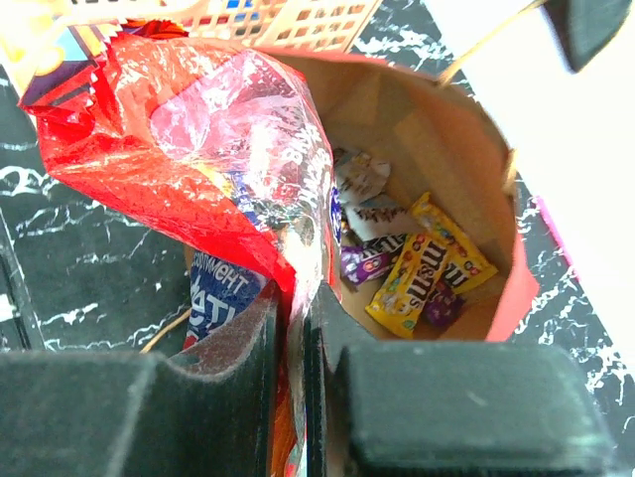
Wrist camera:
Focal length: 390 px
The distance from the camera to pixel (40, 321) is 31.9 centimeters.
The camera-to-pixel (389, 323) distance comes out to 44.0 centimeters.
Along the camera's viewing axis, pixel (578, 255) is 64.4 centimeters out.
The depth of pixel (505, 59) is 65.5 centimeters.
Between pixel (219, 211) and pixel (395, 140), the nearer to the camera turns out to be pixel (219, 211).
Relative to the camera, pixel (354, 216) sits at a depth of 43.1 centimeters.
